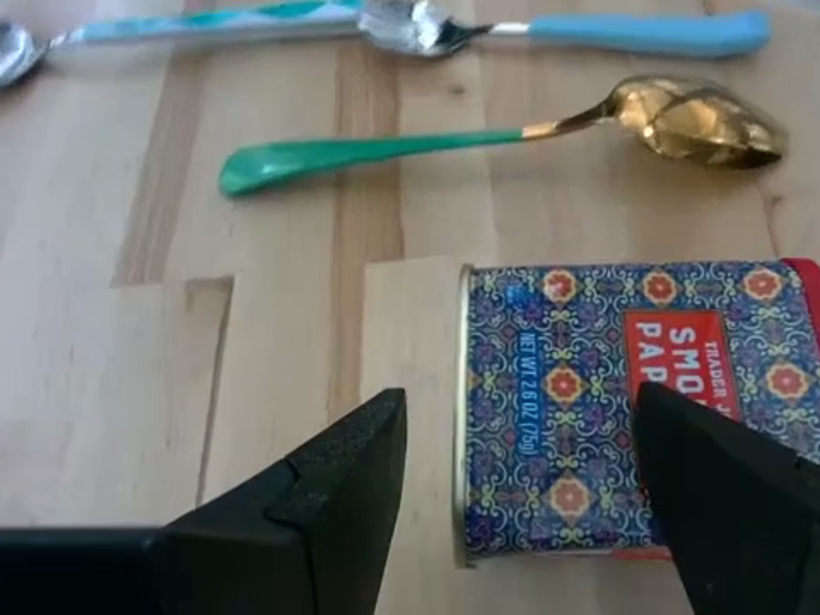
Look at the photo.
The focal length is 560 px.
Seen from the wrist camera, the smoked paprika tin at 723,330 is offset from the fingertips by 4.3 cm right.
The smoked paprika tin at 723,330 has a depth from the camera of 11.6 cm.
